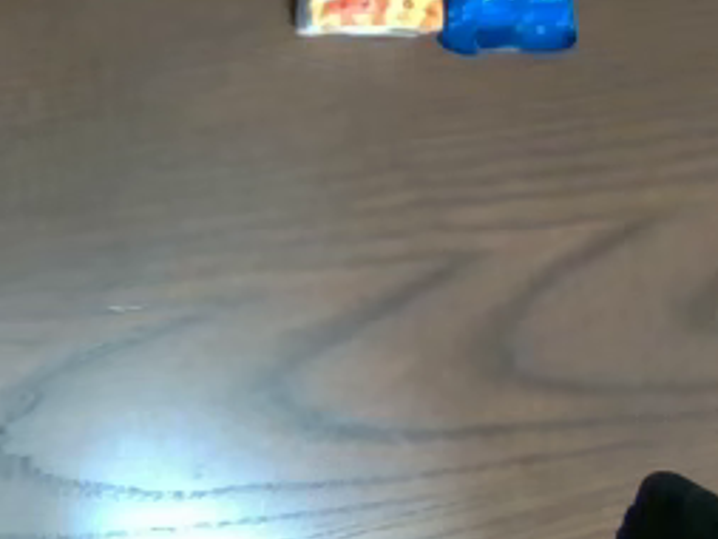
(1) For my depth test, please say which of the surface at [461, 350] and the surface at [46, 344] is the farther object.
Solution: the surface at [461, 350]
(2) Quick one: depth of the surface at [180, 35]? Roughly is fine.
Solution: 348 mm
(3) Depth to the surface at [29, 72], please. Roughly is fine.
Solution: 330 mm
(4) What's the camera depth reading for the surface at [222, 353]? Roughly is fine.
Solution: 368 mm
